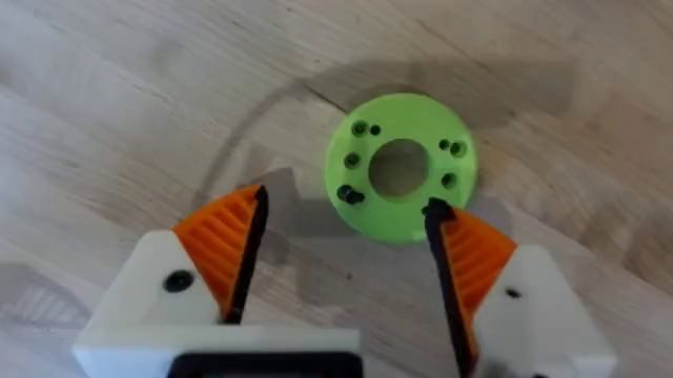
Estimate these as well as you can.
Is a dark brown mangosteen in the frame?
nope
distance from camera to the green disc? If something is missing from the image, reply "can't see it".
23.5 centimeters
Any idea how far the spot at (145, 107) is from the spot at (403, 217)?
17.0 centimeters
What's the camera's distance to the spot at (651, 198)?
24.0 centimeters
